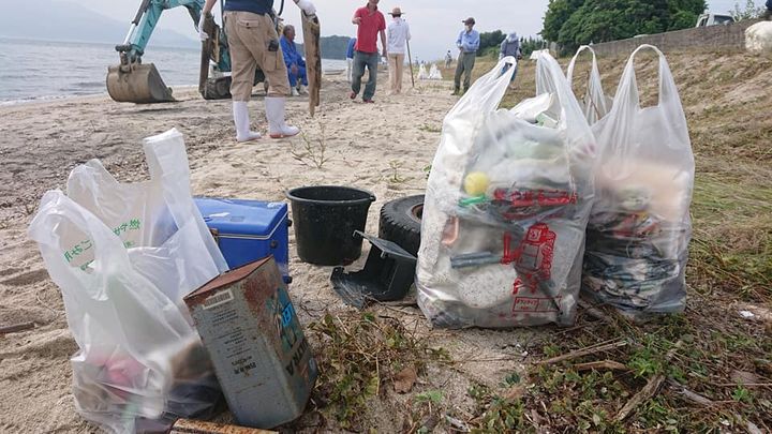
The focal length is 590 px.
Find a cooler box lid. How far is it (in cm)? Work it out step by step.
Position in the image: (241, 215)
Opposite edges: (201, 212), (283, 219)
Apparent size = sqrt((283 - 201)^2 + (219 - 212)^2) = 82 px
Real size: about 22.9 cm
Depth = focal length * real size / apparent size = 590 * 22.9 / 82 = 164.8 cm
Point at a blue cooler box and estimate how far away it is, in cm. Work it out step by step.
Position in the image: (249, 230)
Opposite edges: (194, 199), (288, 251)
Apparent size = sqrt((288 - 194)^2 + (251 - 199)^2) = 107 px
Real size: about 29.1 cm
Depth = focal length * real size / apparent size = 590 * 29.1 / 107 = 160.5 cm
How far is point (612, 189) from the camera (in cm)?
157.3
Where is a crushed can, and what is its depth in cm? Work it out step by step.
Position in the image: (255, 344)
Opposite edges: (229, 271), (281, 423)
Apparent size = sqrt((281 - 229)^2 + (423 - 271)^2) = 161 px
Real size: about 32.2 cm
Depth = focal length * real size / apparent size = 590 * 32.2 / 161 = 118.0 cm
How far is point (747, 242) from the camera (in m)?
1.989
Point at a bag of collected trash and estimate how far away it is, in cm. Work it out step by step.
Position in the image: (640, 201)
Opposite edges: (634, 317), (649, 45)
Apparent size = sqrt((649 - 634)^2 + (317 - 45)^2) = 272 px
Real size: about 72.1 cm
Depth = focal length * real size / apparent size = 590 * 72.1 / 272 = 156.4 cm
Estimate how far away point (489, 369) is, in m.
1.443
